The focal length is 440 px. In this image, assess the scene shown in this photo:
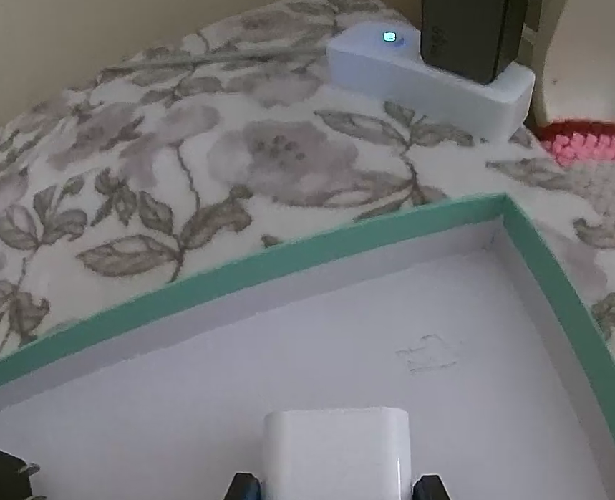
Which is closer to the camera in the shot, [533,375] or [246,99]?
[533,375]

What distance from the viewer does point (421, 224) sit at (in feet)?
0.509

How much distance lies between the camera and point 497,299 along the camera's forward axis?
0.514 ft

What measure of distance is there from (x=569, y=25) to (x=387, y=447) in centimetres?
23.3

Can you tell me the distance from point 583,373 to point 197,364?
140 millimetres

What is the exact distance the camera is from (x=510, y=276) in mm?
159

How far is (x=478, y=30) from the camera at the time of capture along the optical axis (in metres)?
0.180

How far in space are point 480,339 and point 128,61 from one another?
0.376 meters

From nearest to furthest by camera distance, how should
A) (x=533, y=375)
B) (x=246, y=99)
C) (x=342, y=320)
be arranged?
(x=533, y=375), (x=342, y=320), (x=246, y=99)

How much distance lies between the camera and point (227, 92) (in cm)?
28.1

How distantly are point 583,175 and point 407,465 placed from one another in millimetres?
194

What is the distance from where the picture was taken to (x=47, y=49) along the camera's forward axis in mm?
362

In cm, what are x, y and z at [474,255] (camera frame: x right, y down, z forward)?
(6.6, 0.0, 16.9)

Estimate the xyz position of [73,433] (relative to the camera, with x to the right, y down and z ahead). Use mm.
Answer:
(-98, 68, 151)

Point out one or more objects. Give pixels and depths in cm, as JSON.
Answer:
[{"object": "white plug adapter", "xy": [336, 484], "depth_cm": 9.9}, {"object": "black charger", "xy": [471, 13], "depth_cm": 17.5}]

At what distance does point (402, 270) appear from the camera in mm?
170

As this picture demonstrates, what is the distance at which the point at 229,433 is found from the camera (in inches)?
5.58

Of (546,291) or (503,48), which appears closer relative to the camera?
(546,291)
